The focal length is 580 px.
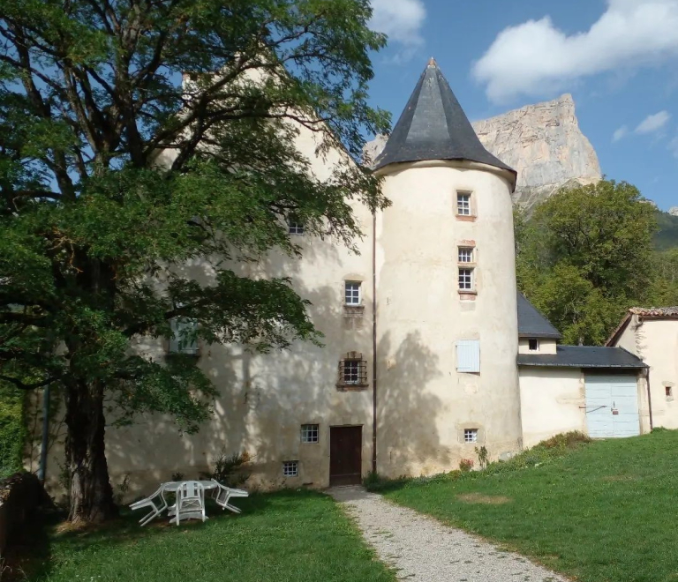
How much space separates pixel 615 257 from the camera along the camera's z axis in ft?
103

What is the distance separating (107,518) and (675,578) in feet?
31.1

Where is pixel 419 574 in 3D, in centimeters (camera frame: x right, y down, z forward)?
(104, 364, 744)

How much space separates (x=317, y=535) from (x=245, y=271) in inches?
376

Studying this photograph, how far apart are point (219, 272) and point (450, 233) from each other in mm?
9171

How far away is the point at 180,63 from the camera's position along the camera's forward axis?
439 inches

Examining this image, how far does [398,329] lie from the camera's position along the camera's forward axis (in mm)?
18172

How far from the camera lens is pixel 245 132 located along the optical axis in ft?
40.1

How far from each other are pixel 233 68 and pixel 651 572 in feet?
33.7

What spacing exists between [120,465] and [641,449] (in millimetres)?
14362

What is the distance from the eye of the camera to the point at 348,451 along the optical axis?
17.9m

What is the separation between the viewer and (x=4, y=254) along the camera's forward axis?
766cm

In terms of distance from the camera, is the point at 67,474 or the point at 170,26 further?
the point at 67,474

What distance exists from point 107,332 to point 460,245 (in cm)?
1238

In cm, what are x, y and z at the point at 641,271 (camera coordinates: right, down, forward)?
(1626, -107, 3116)

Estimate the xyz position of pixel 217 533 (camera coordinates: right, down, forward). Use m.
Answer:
(-2.03, 4.07, 9.70)

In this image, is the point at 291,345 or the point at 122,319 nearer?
the point at 122,319

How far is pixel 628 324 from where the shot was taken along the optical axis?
2139 cm

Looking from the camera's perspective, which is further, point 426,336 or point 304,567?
point 426,336

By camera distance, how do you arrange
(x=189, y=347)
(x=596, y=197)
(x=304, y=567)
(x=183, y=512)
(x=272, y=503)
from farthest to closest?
(x=596, y=197), (x=189, y=347), (x=272, y=503), (x=183, y=512), (x=304, y=567)

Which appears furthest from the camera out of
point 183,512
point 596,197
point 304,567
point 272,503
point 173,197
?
point 596,197

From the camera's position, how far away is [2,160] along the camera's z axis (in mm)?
8391

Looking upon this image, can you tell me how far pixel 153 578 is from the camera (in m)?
7.26
